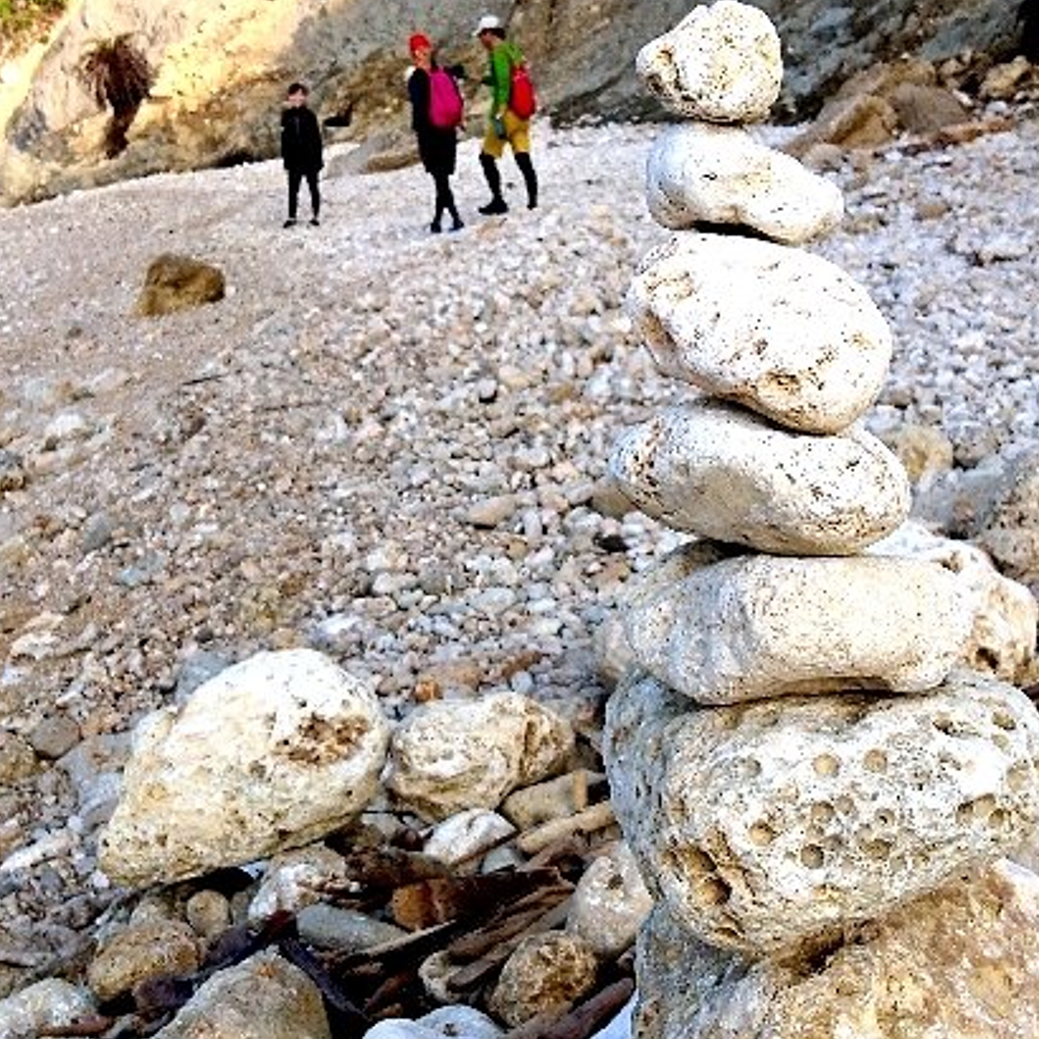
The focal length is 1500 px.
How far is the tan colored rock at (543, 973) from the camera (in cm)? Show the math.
Edge pixels: (502, 1023), (583, 942)
Physical span: about 31.4 cm
Span in the image = sqrt((583 - 502)^2 + (1023 - 942)^2) = 115 px
Distance = focal length * physical span / span in the image = 1500 * 31.4 / 115 = 409.6 cm
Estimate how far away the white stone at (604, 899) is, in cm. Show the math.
Edge pixels: (623, 843), (575, 938)
Physical span: about 29.7 cm
Span in the image = sqrt((623 - 575)^2 + (938 - 843)^2) = 106 px
Distance = focal length * physical span / span in the image = 1500 * 29.7 / 106 = 420.3 cm
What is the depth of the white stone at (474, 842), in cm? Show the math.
Edge pixels: (427, 858), (506, 819)
Physical span: about 30.1 cm
Span in the image = sqrt((506 - 427)^2 + (858 - 819)^2) = 88 px
Distance = focal length * physical span / span in the image = 1500 * 30.1 / 88 = 513.1 cm
